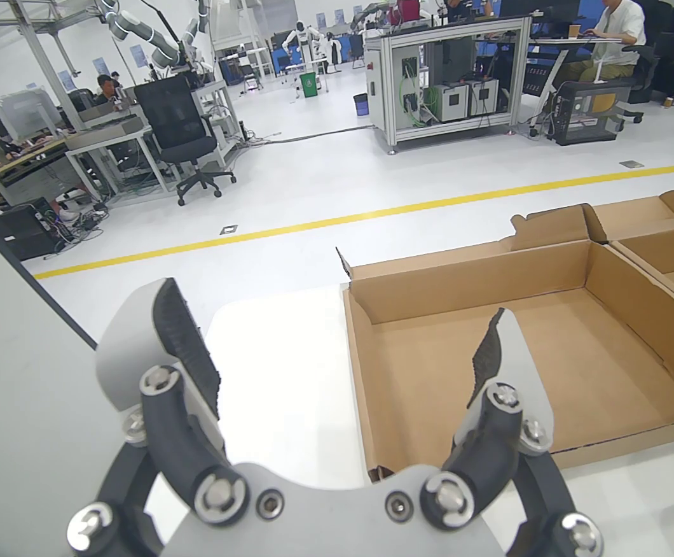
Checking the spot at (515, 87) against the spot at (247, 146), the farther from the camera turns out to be the spot at (247, 146).
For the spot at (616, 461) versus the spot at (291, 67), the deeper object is the spot at (291, 67).
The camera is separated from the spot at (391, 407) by 0.3 metres.
